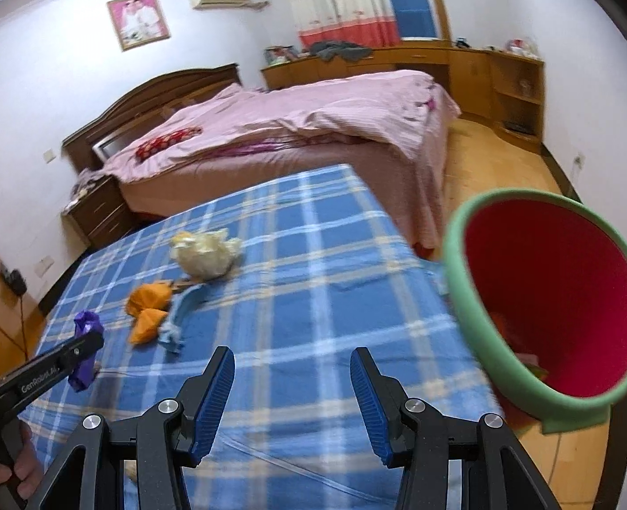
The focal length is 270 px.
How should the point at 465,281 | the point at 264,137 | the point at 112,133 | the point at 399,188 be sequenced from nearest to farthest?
the point at 465,281 < the point at 399,188 < the point at 264,137 < the point at 112,133

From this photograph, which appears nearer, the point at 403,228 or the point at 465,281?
the point at 465,281

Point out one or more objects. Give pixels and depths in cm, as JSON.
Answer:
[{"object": "green-rimmed bin", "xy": [473, 315], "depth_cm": 15.9}, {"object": "counter", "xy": [323, 289], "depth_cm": 23.1}]

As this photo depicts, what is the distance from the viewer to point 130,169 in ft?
4.805

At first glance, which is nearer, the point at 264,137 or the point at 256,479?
the point at 256,479

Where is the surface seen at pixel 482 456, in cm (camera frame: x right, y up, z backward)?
(4.9, -5.3, -5.0)

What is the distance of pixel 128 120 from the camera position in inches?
67.41

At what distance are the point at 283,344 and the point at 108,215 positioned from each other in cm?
193.2

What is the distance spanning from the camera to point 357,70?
254.7 centimetres

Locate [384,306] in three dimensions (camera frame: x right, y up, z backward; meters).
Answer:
(0.054, -0.038, -0.203)

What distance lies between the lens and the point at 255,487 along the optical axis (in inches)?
4.56

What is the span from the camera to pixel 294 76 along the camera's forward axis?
9.542 ft

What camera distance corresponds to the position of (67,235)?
56.50 inches

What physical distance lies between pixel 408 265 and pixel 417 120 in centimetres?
69.9

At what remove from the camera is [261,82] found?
10.030ft

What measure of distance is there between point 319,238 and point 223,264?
10.2 cm

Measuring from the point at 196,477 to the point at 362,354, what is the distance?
0.466 ft

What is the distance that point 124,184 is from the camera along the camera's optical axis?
1.454 m
